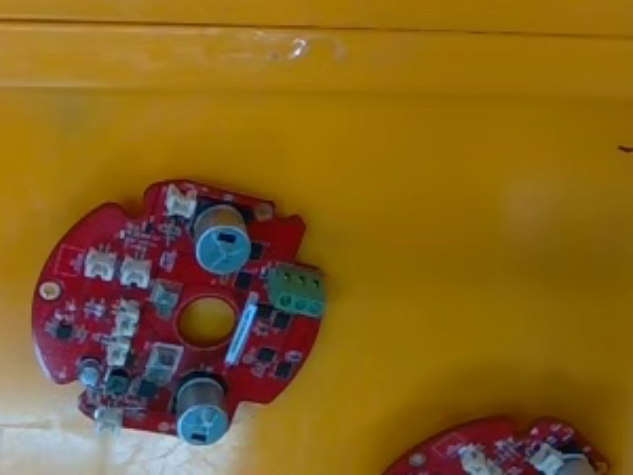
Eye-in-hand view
- Which way should the metal cylinder at [199, 410] slide to reach the nearer side edge of the photo, left or right?
- left
- Drag the circuit board at [114, 302] horizontally toward the nearest side edge of the frame. Which of its sides is at the back, right or left?
- right
- To set a sponge in the same half of the image as the metal cylinder at [199, 410], should the robot put it in the left or right half?
- left
